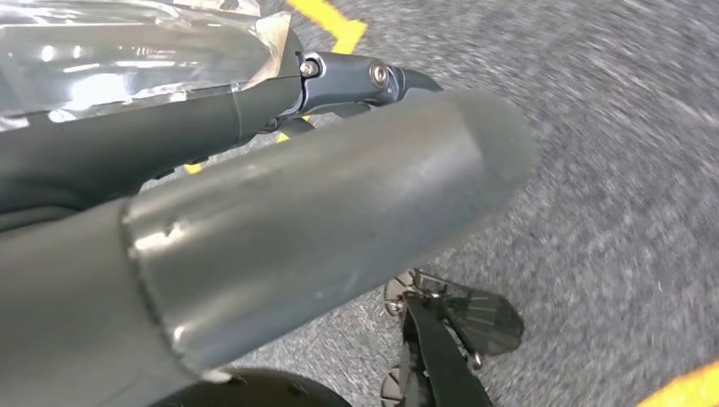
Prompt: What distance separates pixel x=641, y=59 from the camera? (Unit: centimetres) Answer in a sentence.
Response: The distance between the camera and pixel x=641, y=59 comes out to 24.8 cm.

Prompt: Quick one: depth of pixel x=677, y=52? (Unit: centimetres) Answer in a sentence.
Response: Pixel x=677, y=52 has a depth from the camera of 23.8 cm.

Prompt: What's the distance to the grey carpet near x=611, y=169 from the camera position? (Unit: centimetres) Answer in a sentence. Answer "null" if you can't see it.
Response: The grey carpet near x=611, y=169 sits 26.1 cm from the camera.

